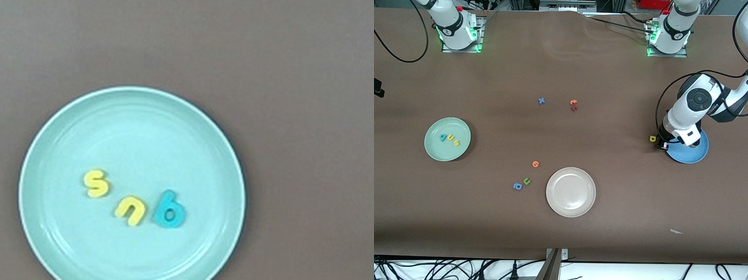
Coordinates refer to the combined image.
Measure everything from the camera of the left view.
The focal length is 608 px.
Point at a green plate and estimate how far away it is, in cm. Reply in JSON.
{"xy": [58, 252], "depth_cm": 55.8}
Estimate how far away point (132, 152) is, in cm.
54.6
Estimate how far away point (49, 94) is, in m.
0.542
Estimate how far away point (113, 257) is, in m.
0.565
